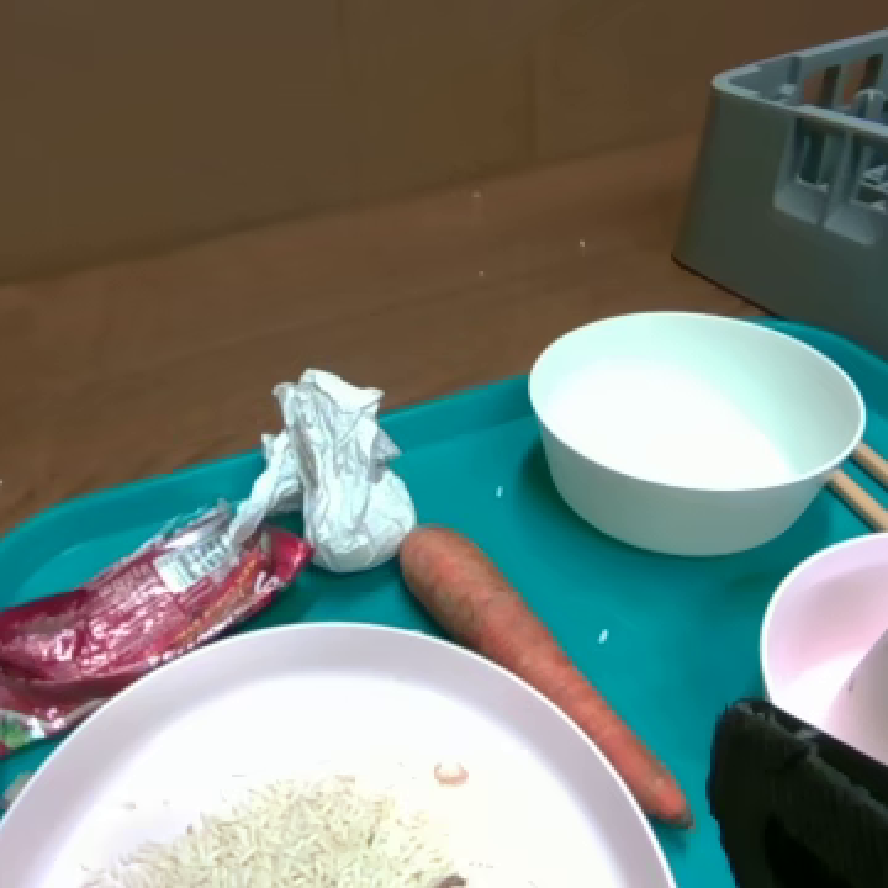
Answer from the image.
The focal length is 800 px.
When swapping the carrot and the red wrapper, which object travels toward the left of the frame: the carrot or the red wrapper?
a. the carrot
b. the red wrapper

a

If someone behind the camera can't find the white tissue, should I say check to the left or right of the red wrapper?
a. right
b. left

a

If you're looking at the carrot in the image and want to look at the white tissue next, which way do you shift your gaze, right or left?
a. left
b. right

a

After mirroring the image top-to-bottom, which would appear higher, the red wrapper or the white tissue?
a. the white tissue
b. the red wrapper

b

